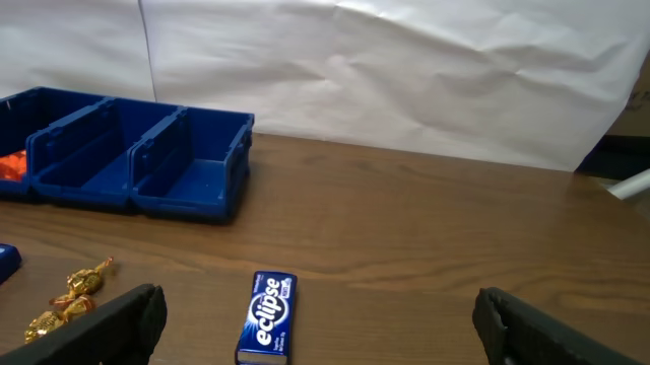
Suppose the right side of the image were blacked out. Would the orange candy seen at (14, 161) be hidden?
No.
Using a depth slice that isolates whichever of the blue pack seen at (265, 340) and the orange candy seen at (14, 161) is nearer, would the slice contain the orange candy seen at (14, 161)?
No.
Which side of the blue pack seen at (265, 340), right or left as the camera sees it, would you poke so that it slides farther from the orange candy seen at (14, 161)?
Left.
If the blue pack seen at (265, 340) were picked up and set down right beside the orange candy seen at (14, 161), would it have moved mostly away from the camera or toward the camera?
Away from the camera.
